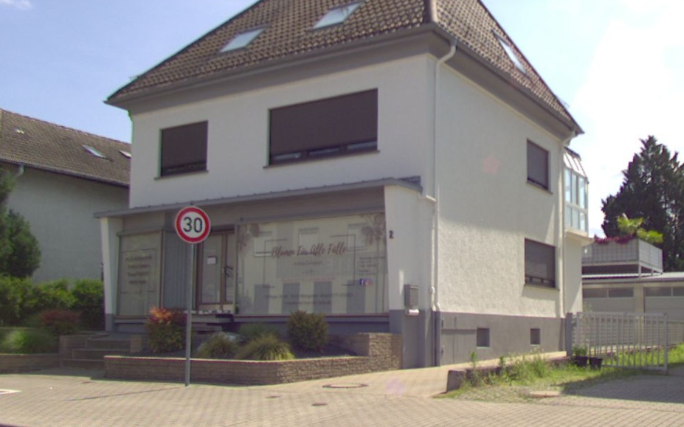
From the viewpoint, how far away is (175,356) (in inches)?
544

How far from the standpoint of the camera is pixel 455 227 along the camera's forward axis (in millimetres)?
17466

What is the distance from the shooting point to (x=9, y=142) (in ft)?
93.2

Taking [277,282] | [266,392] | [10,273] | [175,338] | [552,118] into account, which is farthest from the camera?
[10,273]

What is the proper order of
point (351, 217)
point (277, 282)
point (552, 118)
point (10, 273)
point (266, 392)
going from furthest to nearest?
point (10, 273) → point (552, 118) → point (277, 282) → point (351, 217) → point (266, 392)

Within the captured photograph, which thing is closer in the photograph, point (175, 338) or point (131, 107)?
point (175, 338)

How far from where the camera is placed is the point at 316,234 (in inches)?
686

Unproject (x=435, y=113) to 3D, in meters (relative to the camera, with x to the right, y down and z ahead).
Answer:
(2.18, -2.21, 16.98)

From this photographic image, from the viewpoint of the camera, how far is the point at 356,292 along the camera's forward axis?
16.6m

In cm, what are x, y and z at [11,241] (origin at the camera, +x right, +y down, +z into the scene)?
(-1068, 96, 2571)

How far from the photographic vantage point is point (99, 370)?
1583 cm

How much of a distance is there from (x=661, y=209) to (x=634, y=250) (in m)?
43.1

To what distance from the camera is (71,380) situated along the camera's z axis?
14493mm

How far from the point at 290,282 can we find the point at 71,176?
1337cm

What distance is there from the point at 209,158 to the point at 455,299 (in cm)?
796

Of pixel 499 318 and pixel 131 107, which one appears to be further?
pixel 131 107

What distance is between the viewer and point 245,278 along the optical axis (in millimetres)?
18617

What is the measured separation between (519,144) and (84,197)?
16.8m

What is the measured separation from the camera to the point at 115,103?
2265 cm

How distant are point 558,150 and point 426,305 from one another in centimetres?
1003

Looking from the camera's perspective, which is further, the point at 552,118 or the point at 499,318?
the point at 552,118

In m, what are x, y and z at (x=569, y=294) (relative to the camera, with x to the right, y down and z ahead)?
(7.70, 2.66, 24.03)

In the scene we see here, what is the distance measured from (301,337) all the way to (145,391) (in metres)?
3.19
